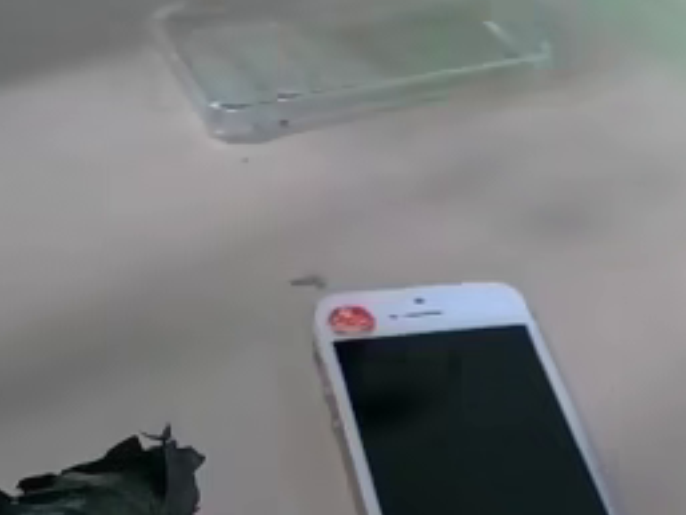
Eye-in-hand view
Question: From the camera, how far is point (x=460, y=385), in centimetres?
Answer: 24.3 cm

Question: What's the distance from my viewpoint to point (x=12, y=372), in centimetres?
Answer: 23.3 cm

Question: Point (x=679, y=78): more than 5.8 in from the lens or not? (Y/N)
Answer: Y

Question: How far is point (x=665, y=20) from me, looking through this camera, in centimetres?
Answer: 39.1 cm

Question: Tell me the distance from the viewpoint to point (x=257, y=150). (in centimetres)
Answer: 30.0 cm

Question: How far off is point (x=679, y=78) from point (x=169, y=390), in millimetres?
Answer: 218 mm

